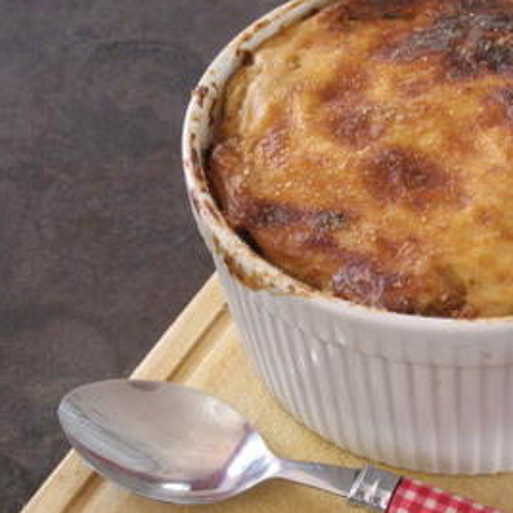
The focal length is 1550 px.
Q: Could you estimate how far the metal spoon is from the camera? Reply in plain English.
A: About 19.7 inches.
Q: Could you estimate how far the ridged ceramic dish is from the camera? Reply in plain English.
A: About 17.9 inches.
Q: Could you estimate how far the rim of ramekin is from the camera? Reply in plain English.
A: About 17.6 inches.
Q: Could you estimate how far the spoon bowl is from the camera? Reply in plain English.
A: About 19.7 inches.
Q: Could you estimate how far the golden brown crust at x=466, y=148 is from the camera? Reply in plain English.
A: About 19.4 inches.
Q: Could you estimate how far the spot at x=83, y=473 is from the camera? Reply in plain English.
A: About 19.7 inches.
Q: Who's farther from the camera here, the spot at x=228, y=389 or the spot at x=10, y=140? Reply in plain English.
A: My answer is the spot at x=10, y=140.
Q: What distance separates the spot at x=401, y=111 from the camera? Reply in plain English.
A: Close to 19.8 inches.
